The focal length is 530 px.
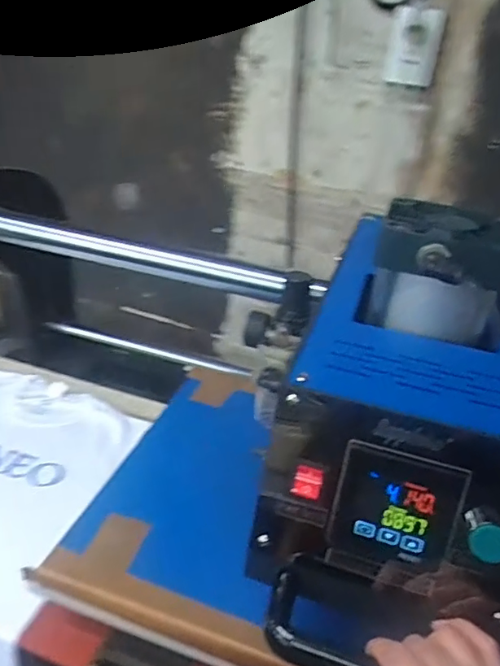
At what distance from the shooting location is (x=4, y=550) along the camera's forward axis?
26.68 inches

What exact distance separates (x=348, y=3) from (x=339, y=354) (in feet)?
2.775

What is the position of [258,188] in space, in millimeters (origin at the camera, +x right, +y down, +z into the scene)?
(19, -328, 1203)

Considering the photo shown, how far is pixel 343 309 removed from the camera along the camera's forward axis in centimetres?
46.3

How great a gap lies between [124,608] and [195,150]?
100.1cm

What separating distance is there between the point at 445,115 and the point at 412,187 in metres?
0.140

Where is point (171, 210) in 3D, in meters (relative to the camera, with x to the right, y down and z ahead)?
(-0.197, -0.309, 1.331)

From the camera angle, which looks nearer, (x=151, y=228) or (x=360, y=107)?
(x=360, y=107)

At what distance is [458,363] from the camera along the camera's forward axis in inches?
16.24

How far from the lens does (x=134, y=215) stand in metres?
1.365

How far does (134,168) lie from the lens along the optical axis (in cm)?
129.9

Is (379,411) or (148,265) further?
(148,265)

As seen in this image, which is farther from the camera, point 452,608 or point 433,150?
point 433,150

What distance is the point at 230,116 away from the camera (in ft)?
3.802

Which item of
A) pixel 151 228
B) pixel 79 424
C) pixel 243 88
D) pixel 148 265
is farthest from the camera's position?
pixel 151 228

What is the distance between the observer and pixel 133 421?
0.905 metres

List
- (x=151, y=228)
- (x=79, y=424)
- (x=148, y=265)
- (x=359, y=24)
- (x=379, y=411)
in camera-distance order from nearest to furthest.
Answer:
(x=379, y=411), (x=148, y=265), (x=79, y=424), (x=359, y=24), (x=151, y=228)

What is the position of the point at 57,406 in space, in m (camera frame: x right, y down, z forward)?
(-0.333, 0.127, 0.912)

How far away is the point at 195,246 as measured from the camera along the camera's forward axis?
1353mm

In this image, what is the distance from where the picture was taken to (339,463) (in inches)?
14.37

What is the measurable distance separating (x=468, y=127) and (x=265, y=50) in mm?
426

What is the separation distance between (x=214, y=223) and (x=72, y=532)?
0.889 m

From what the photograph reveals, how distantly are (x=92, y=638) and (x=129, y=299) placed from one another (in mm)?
1019
